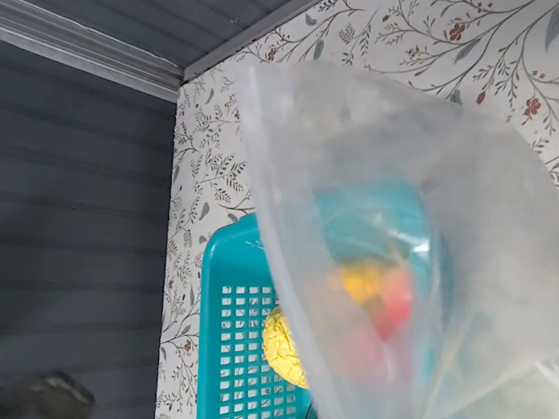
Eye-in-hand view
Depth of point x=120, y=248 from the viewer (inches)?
Roughly 30.7 inches from the viewpoint.
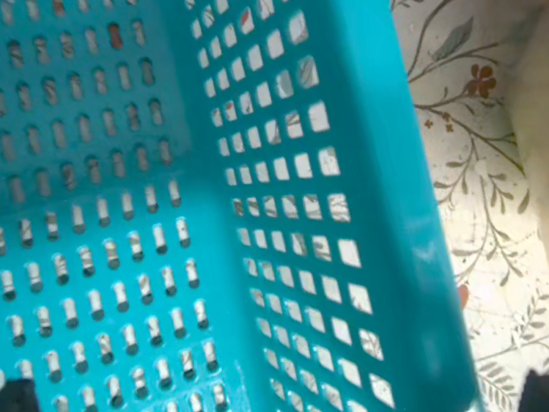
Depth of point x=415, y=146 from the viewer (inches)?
Roughly 4.1 inches from the viewpoint.
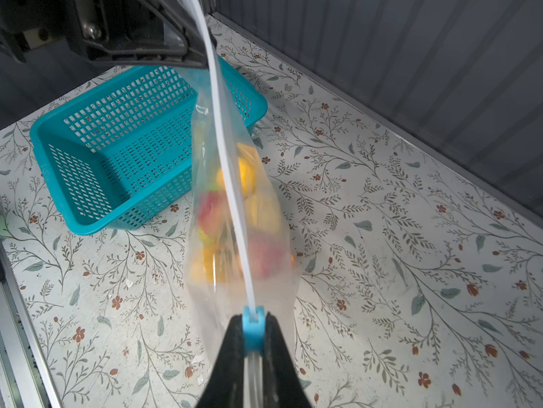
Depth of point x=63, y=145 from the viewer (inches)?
Roughly 15.6 inches from the viewpoint.
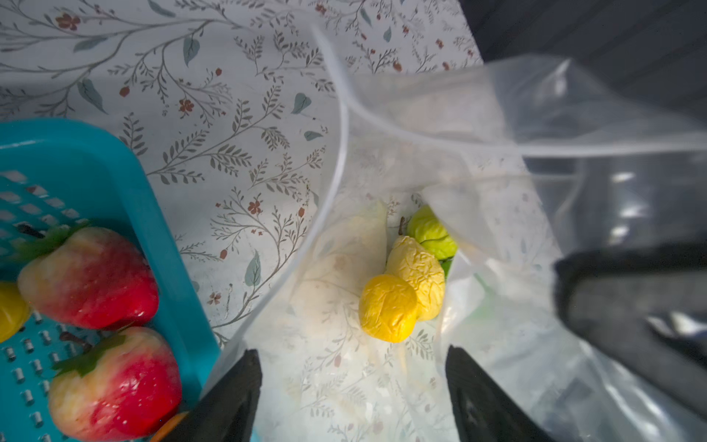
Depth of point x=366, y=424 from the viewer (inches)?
Roughly 10.2 inches from the viewpoint.
